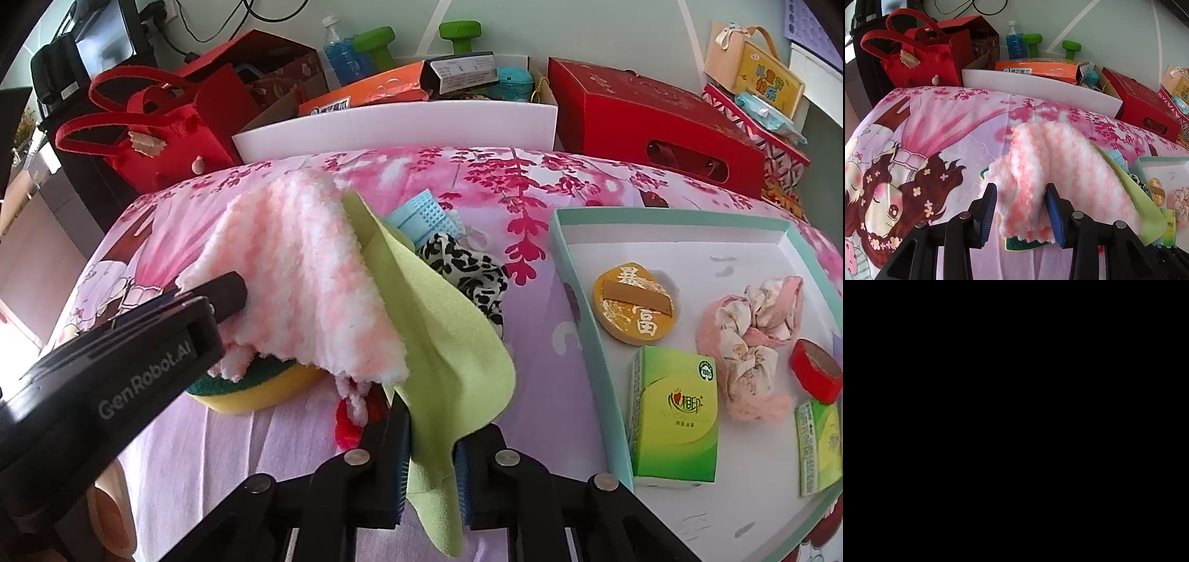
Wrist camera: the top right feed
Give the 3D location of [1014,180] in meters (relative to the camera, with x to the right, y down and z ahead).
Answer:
(-0.002, 0.033, 0.121)

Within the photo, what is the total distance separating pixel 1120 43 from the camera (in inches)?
15.64

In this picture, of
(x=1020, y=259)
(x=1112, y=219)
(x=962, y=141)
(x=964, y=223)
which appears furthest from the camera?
(x=962, y=141)

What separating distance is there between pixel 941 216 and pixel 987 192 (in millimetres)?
85

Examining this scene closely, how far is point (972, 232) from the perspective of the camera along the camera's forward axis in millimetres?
64

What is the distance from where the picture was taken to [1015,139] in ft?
0.467

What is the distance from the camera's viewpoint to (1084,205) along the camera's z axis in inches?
4.18

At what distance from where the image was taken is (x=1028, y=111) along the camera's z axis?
270 mm

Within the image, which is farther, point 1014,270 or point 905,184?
point 905,184

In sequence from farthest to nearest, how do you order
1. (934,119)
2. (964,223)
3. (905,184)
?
(934,119) → (905,184) → (964,223)

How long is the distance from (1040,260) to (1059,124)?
144 millimetres

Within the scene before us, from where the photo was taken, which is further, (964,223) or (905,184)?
(905,184)

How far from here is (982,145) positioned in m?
0.208

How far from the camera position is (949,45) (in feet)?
0.814

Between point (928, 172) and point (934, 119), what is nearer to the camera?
point (928, 172)

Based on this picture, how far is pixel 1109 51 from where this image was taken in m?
0.445

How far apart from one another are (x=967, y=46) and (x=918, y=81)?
179 millimetres

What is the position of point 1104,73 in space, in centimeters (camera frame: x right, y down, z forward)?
(34.4, -27.2, 47.9)

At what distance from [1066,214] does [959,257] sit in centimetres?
6.1

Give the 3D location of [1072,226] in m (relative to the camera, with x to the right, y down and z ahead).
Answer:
(0.030, 0.046, 0.066)

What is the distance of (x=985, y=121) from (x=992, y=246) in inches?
7.30

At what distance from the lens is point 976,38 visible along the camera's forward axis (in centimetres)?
47.4

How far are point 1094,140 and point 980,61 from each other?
0.392 meters
